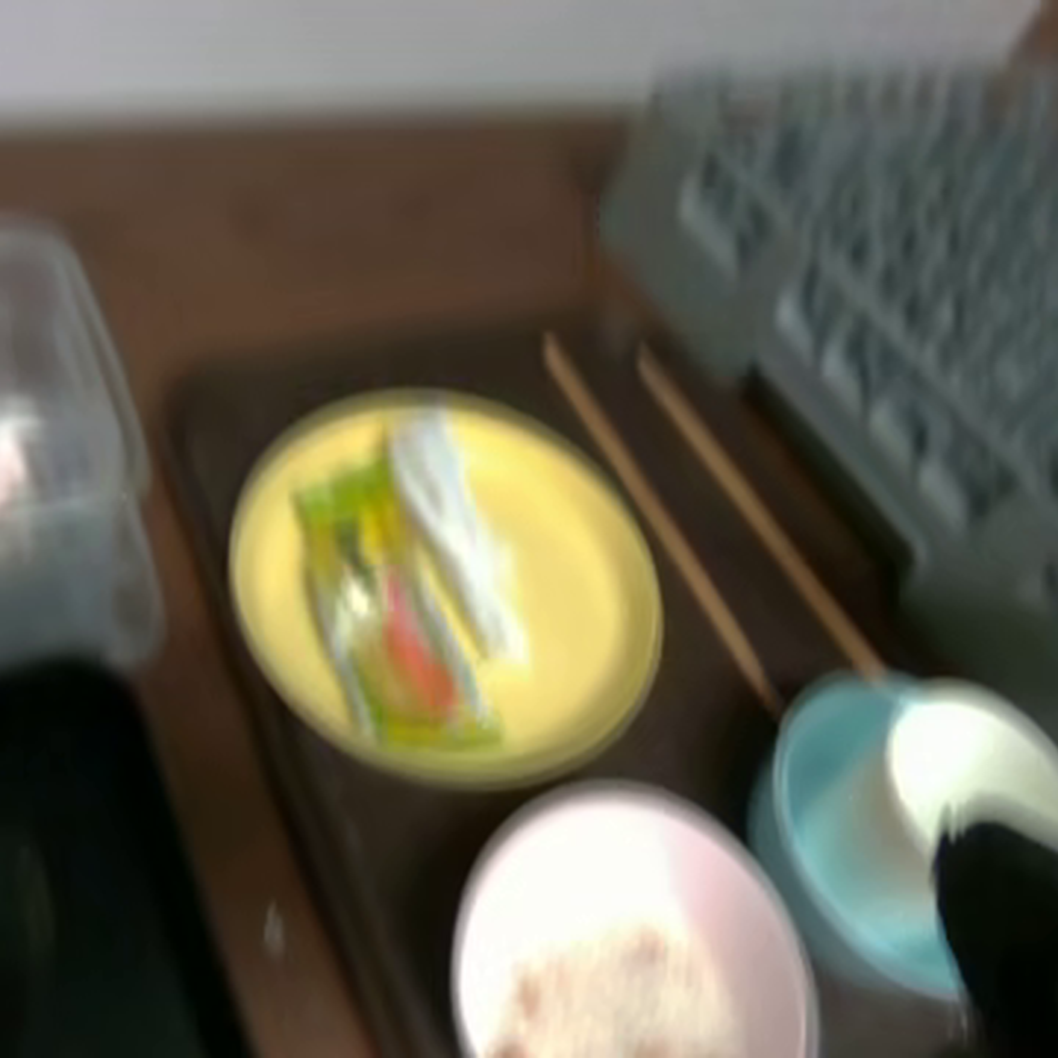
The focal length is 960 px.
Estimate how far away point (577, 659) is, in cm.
41.7
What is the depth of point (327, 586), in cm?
39.8
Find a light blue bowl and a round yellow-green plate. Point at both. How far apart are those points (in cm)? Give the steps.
Light blue bowl: pixel (891, 956), depth ≈ 32.6 cm
Round yellow-green plate: pixel (565, 695), depth ≈ 40.5 cm
Gap across the image ≈ 13.1 cm
Depth gap = 40.5 - 32.6 = 7.9 cm
Total distance = sqrt(gap across the image^2 + depth gap^2) = sqrt(13.1^2 + 7.9^2) = 15.3 cm
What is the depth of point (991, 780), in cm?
33.9
